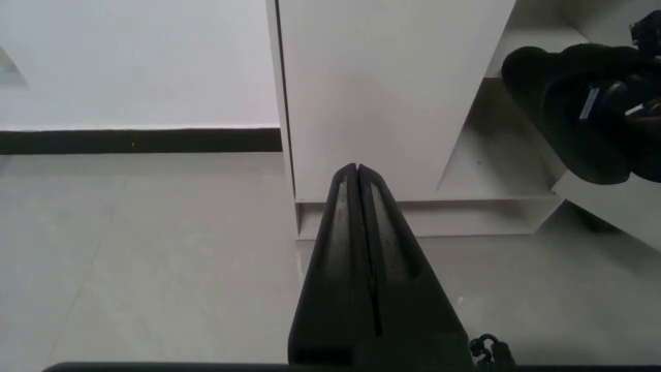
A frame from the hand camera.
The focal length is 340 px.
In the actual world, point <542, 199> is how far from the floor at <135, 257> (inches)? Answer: 27.2 in
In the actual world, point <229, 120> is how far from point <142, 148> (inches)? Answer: 7.5 in
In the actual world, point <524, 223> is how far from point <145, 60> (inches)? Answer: 28.4 in
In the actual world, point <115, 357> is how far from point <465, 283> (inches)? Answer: 21.6 in
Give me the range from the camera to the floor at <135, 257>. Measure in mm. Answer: 568 mm
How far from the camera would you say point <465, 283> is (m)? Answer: 0.567 m
